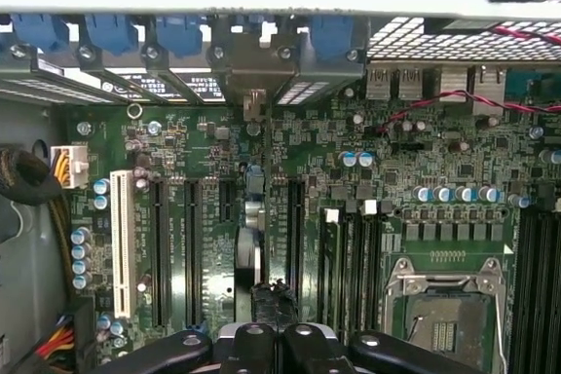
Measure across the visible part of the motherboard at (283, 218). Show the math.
True size ≈ 27.6 cm
Endpoints: (72, 210), (525, 228)
Size in the image = sqrt((525 - 72)^2 + (228 - 210)^2) = 453 px
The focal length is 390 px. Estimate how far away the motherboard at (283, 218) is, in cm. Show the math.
Distance = focal length * true size / size in the image = 390 * 27.6 / 453 = 23.8 cm
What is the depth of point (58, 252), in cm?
22.9
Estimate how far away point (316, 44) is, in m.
0.109
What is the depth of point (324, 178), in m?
0.230
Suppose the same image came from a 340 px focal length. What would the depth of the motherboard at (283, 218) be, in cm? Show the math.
Distance = focal length * true size / size in the image = 340 * 27.6 / 453 = 20.7 cm
